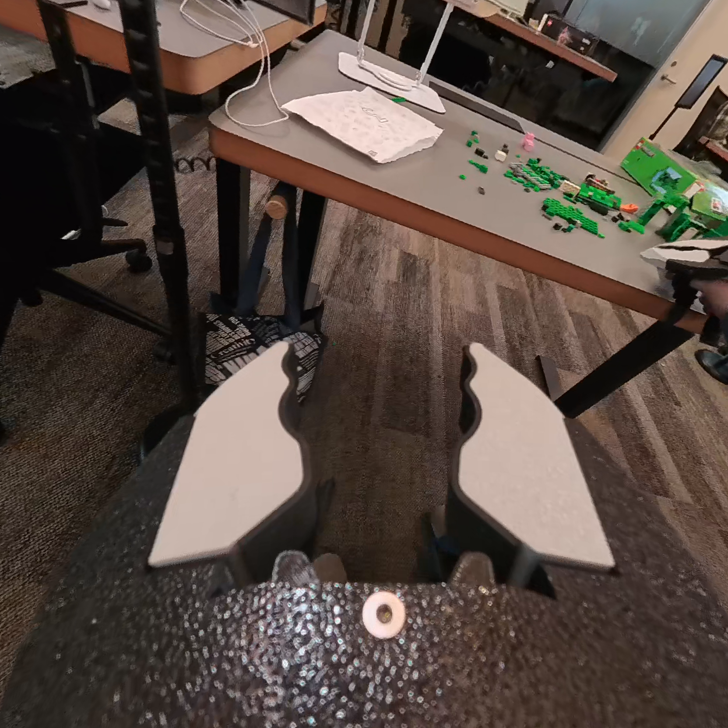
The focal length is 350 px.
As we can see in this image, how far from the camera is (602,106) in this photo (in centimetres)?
346.7

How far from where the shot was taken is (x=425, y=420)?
110.4cm

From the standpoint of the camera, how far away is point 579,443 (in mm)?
81

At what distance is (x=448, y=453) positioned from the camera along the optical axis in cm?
105.1

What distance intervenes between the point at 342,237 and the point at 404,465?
1072 millimetres

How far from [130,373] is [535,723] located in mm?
1065

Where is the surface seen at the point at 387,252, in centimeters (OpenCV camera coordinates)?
(11.4, -51.8, 164.4)

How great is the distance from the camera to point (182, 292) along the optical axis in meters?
0.48

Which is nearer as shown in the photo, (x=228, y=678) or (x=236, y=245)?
(x=228, y=678)

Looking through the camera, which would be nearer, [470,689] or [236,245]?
[470,689]

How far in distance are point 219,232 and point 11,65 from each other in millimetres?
1689

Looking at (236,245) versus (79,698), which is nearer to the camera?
(79,698)

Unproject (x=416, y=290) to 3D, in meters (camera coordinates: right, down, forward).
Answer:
(0.234, -0.320, 1.526)

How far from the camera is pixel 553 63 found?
1.66 metres

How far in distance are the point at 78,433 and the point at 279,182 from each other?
2.369 feet

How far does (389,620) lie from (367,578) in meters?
0.86

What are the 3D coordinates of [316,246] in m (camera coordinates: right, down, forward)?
(-0.109, -0.276, 0.842)

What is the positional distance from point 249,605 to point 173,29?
53.0 centimetres

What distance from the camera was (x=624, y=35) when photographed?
3069 mm

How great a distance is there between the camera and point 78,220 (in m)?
0.65

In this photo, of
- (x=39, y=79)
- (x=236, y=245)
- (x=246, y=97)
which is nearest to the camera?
(x=246, y=97)

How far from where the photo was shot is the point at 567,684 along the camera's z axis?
4.2cm

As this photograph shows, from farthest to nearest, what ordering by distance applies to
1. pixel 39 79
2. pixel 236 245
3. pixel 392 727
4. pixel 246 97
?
pixel 236 245 > pixel 39 79 > pixel 246 97 > pixel 392 727
